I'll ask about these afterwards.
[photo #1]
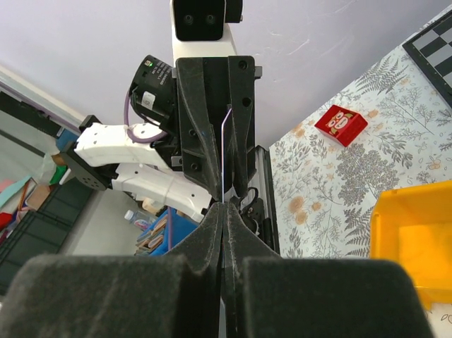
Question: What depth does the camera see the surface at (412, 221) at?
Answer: In camera coordinates, the surface at (412, 221) has a depth of 36.9cm.

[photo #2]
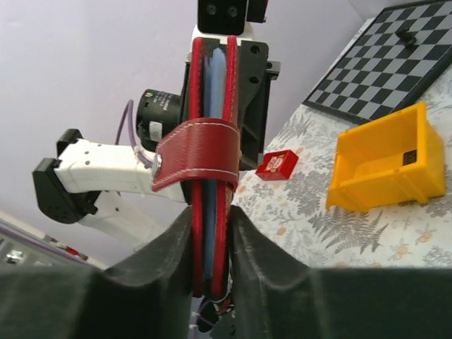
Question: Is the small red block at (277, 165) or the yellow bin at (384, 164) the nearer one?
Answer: Comparing how far the small red block at (277, 165) and the yellow bin at (384, 164) are from the camera, the nearer is the yellow bin.

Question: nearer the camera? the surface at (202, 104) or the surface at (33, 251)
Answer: Out of the surface at (202, 104) and the surface at (33, 251), closest to the camera is the surface at (202, 104).

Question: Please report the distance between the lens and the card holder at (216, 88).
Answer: The card holder at (216, 88) sits 12.9cm from the camera.

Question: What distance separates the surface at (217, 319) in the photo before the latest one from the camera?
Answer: From the lens, the surface at (217, 319) in the photo before the latest one is about 6.6cm away.

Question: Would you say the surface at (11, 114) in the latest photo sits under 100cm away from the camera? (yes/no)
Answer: yes

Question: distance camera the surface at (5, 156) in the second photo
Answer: The depth of the surface at (5, 156) in the second photo is 74.5cm.

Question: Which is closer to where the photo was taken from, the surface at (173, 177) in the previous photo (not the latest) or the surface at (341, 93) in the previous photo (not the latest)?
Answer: Between the surface at (341, 93) in the previous photo (not the latest) and the surface at (173, 177) in the previous photo (not the latest), the nearer to the camera turns out to be the surface at (173, 177) in the previous photo (not the latest).

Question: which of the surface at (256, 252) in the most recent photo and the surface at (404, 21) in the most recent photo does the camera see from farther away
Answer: In terms of distance to the camera, between the surface at (256, 252) in the most recent photo and the surface at (404, 21) in the most recent photo the larger belongs to the surface at (404, 21) in the most recent photo.

